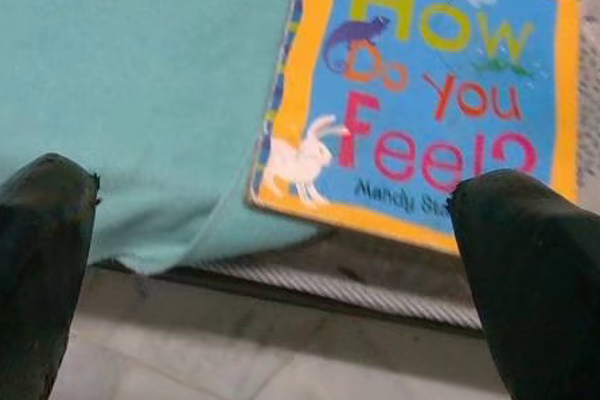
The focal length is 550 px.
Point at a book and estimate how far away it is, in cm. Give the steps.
Location: (427, 85)
Edges: (279, 62), (575, 133)
Size in pixels = sqrt((575 - 279)**2 + (133 - 62)**2) = 304 px
Real size ~ 14.4 cm
Distance from the camera = focal length * real size / size in pixels = 550 * 14.4 / 304 = 26.1 cm
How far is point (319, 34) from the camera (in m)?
0.269
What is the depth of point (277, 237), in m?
0.262
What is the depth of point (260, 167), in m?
0.253
